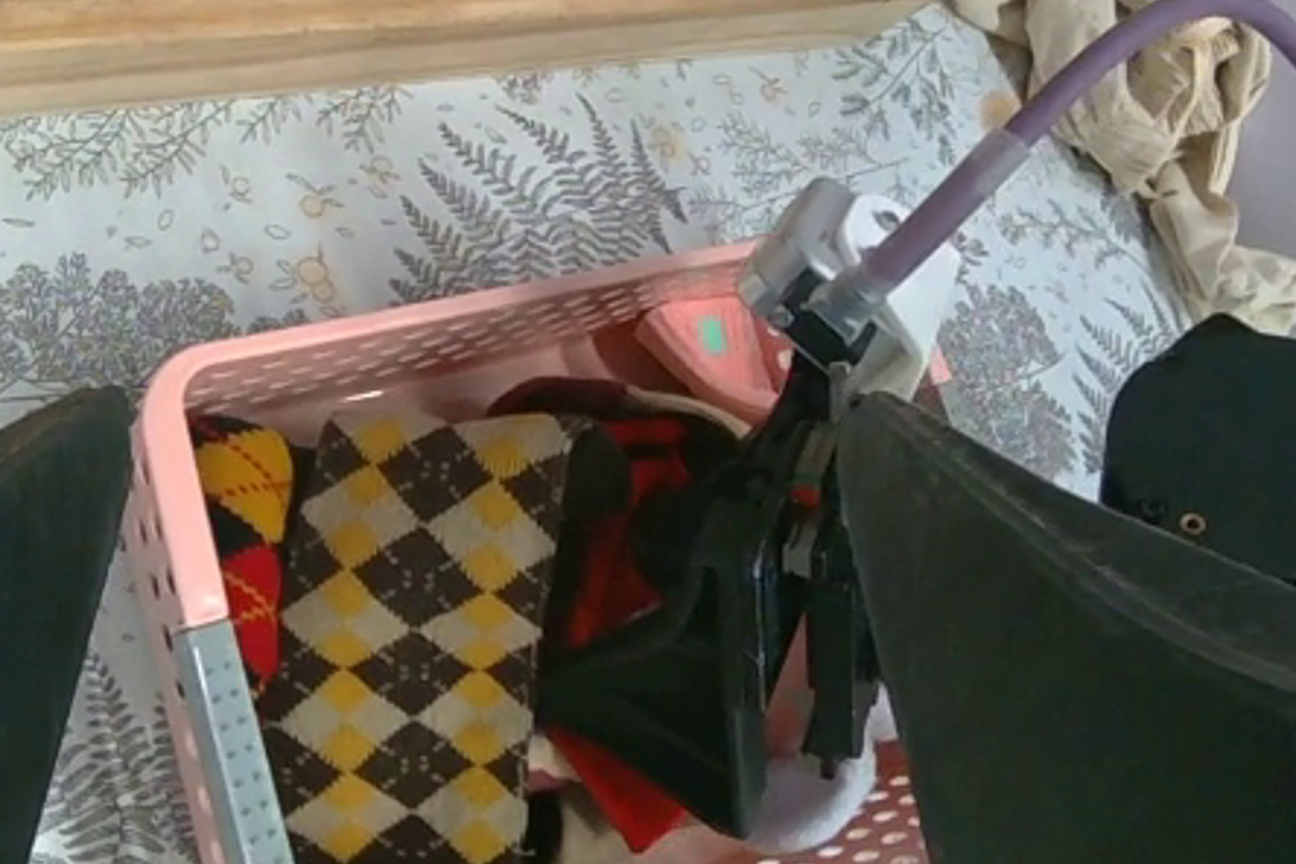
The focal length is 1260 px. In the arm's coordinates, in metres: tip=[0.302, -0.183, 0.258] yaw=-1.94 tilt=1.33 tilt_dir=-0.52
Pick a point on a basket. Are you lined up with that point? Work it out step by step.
Basket: at (305, 363)
Spot straight below the gripper: (18, 634)
Gap right in the picture ≈ 0.052 m
Gap up in the picture ≈ 0.068 m
Picture right, in the arm's axes = (cos(yaw), sin(yaw)) = (cos(-1.94), sin(-1.94)) = (-0.361, -0.933)
Picture up, in the arm's axes = (-sin(yaw), cos(yaw)) = (0.933, -0.361)
Move = gap right × picture right + gap up × picture up = 0.052 × (-0.361, -0.933) + 0.068 × (0.933, -0.361) = (0.045, -0.073) m
Target = tip + move = (0.302, -0.183) + (0.045, -0.073) = (0.347, -0.256) m
Length of the move = √(0.045² + (-0.073)²) = 0.086 m
Lined up (within 0.02 m)? 0.086 ≥ 0.02, so no
